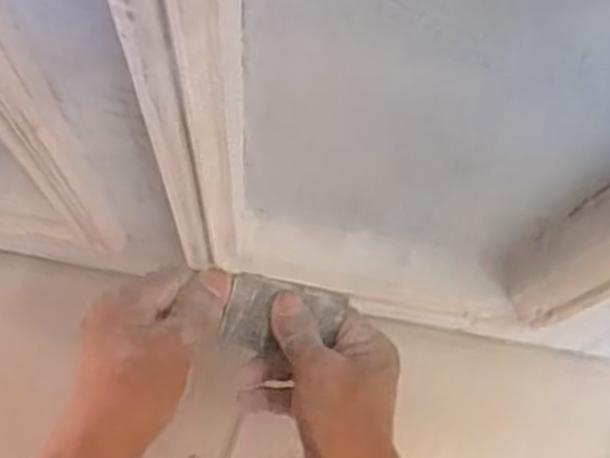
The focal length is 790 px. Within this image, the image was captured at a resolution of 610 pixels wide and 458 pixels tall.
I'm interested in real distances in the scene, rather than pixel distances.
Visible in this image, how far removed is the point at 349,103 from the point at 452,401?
0.349 meters

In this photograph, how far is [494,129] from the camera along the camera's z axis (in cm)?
31.2

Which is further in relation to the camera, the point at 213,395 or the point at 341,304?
the point at 213,395

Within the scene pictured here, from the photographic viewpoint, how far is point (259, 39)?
0.278 m

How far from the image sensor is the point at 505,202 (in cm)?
38.5

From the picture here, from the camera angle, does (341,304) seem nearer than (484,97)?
No

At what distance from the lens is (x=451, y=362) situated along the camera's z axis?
601 mm

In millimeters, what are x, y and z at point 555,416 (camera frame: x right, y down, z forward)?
(190, 142, 597)

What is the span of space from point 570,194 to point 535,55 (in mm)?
126

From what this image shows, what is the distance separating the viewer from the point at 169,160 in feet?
1.002

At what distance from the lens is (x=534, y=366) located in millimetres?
605

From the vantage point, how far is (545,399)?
1.968 ft

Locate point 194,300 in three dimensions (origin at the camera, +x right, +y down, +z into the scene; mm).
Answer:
(-64, 42, 458)

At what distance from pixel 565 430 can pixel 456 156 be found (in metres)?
0.340

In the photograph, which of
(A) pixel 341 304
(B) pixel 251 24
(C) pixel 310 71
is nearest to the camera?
(B) pixel 251 24

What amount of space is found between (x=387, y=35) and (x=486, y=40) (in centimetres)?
3.1

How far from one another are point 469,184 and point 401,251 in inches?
4.39

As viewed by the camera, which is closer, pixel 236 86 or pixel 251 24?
pixel 251 24

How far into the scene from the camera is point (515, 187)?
1.195ft

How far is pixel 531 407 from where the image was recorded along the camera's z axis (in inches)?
23.61

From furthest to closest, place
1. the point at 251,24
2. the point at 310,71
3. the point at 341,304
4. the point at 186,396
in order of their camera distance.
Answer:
the point at 186,396 > the point at 341,304 > the point at 310,71 > the point at 251,24

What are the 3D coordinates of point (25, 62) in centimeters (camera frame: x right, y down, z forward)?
(-9.2, -5.5, 26.3)

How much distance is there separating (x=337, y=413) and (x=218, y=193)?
6.02 inches
